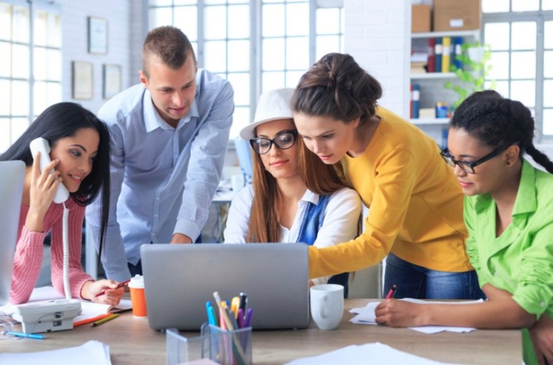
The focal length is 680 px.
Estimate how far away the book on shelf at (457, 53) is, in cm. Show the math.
Opposite edges: (458, 36), (456, 68)
True size across the view ≈ 30.5 cm
Apparent size = √((458 − 456)² + (68 − 36)²) = 32 px
Depth = focal length × true size ÷ apparent size = 680 × 30.5 ÷ 32 = 648.1 cm
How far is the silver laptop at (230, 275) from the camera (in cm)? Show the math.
Opposite edges: (144, 286), (307, 284)
True size across the view ≈ 34.9 cm
Apparent size = √((307 − 144)² + (286 − 284)²) = 163 px
Depth = focal length × true size ÷ apparent size = 680 × 34.9 ÷ 163 = 145.6 cm
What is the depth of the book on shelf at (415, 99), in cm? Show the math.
Opposite edges: (415, 83), (415, 118)
True size across the view ≈ 34.2 cm
Apparent size = 118 − 83 = 35 px
Depth = focal length × true size ÷ apparent size = 680 × 34.2 ÷ 35 = 664.5 cm
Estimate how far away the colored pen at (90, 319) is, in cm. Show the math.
Opposite edges: (73, 322), (112, 314)
True size across the view ≈ 9.6 cm
Apparent size = √((112 − 73)² + (322 − 314)²) = 40 px
Depth = focal length × true size ÷ apparent size = 680 × 9.6 ÷ 40 = 163.2 cm
